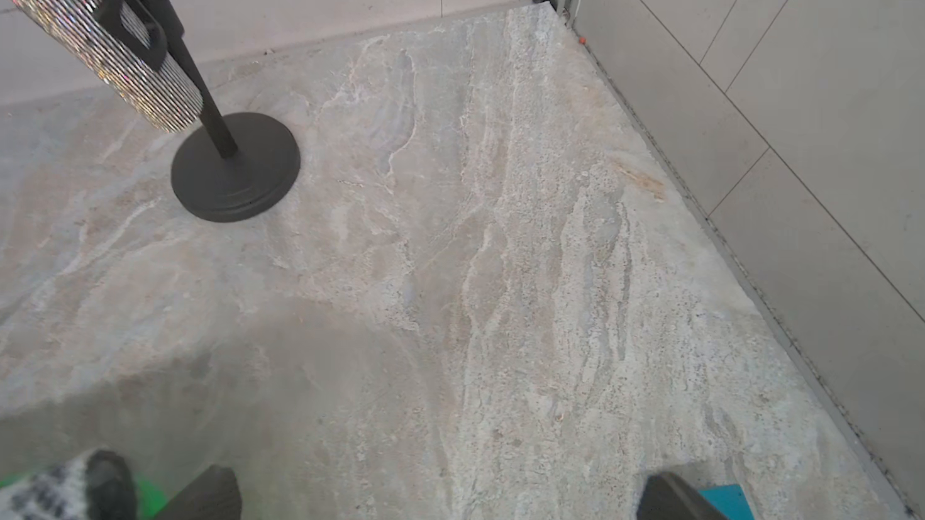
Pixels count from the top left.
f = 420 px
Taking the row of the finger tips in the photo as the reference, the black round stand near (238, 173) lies above it.
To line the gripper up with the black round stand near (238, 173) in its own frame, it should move 18.7 cm to the left and 3.6 cm down.
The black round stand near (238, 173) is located 35.3 cm from the end effector's fingertips.
